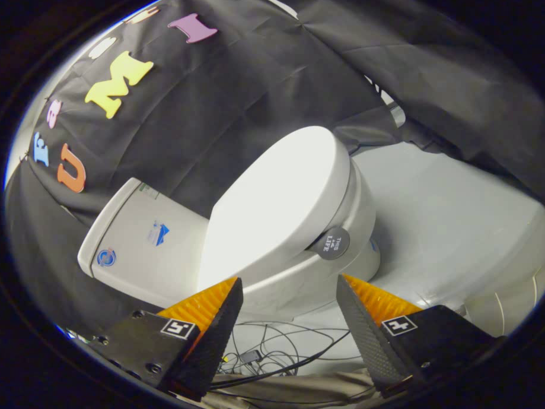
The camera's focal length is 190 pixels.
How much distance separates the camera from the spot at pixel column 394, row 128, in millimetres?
737 millimetres
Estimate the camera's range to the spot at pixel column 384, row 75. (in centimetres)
39.1 centimetres
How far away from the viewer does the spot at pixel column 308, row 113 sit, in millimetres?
902 millimetres
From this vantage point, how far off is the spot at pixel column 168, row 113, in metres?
0.767 metres
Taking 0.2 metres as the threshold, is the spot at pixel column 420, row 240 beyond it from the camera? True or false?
true
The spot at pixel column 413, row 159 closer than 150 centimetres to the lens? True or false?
true
